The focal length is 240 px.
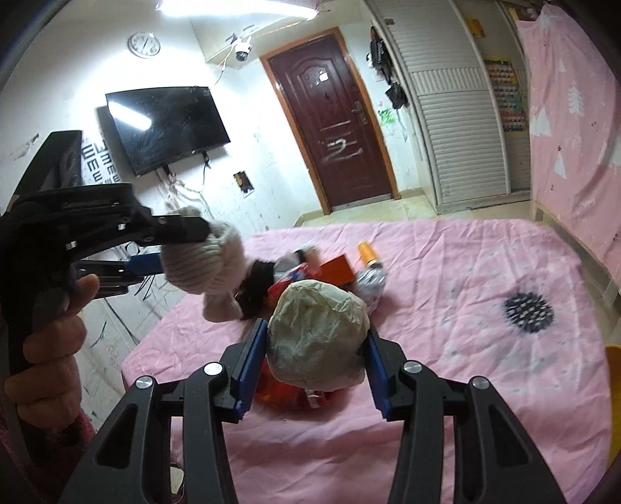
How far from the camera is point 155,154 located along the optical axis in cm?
97.2

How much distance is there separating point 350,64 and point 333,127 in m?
0.742

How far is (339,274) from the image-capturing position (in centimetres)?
20.5

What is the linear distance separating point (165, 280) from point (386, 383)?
1272 mm

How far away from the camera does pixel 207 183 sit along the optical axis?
144.7cm

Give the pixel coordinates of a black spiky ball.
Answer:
(527, 306)

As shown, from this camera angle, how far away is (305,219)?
2.821m

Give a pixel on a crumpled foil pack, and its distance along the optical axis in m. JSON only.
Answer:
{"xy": [372, 282], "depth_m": 0.218}

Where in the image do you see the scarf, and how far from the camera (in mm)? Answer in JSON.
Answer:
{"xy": [205, 264], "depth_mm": 145}

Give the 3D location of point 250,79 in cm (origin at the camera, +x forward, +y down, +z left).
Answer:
(194.4, -201.0, 67.0)

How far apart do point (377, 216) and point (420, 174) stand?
0.636m

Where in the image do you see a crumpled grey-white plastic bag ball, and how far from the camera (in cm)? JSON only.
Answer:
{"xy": [318, 333], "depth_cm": 9.9}

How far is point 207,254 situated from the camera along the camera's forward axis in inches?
5.80

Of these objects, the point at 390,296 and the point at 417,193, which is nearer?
the point at 390,296

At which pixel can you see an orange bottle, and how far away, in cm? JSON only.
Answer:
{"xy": [368, 254], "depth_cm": 28.4}

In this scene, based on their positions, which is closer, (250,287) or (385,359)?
(385,359)

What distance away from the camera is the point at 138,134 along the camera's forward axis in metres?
0.855

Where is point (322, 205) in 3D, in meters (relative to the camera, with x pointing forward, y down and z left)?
(2.677, -0.683, -0.124)

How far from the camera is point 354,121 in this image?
2.109 m

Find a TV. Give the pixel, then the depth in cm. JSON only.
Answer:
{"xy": [167, 123], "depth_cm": 103.1}

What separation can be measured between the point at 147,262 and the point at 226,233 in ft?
0.243

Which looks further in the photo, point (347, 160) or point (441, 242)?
point (347, 160)

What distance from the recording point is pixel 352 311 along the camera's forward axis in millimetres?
99
